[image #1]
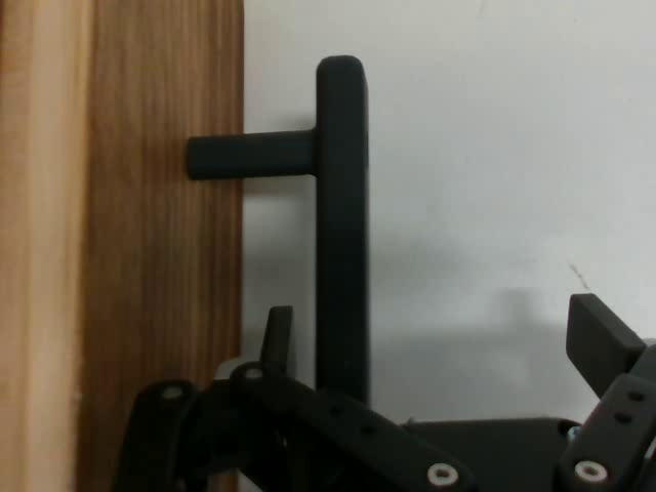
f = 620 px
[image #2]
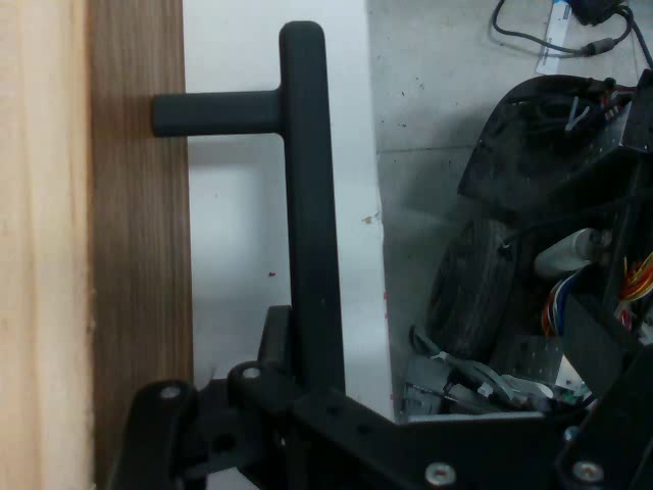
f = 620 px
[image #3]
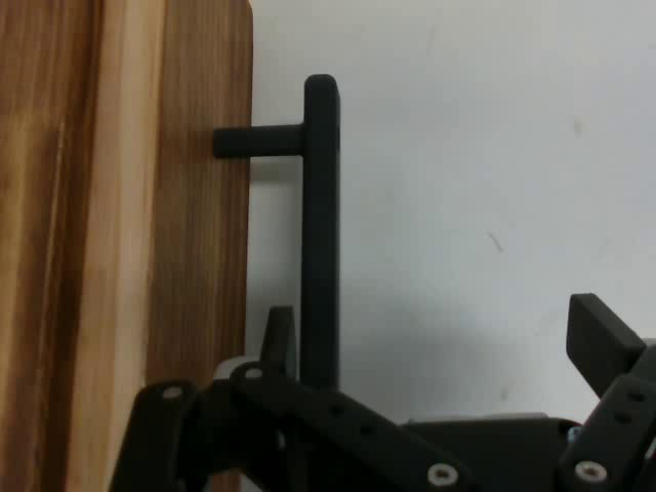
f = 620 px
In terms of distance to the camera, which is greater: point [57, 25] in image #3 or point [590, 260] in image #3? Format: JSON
{"value": "point [590, 260] in image #3"}

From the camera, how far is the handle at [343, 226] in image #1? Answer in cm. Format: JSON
{"value_cm": 17}

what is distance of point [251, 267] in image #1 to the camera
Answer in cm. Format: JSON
{"value_cm": 24}

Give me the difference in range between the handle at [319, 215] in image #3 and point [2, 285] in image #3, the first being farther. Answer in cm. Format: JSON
{"value_cm": 6}

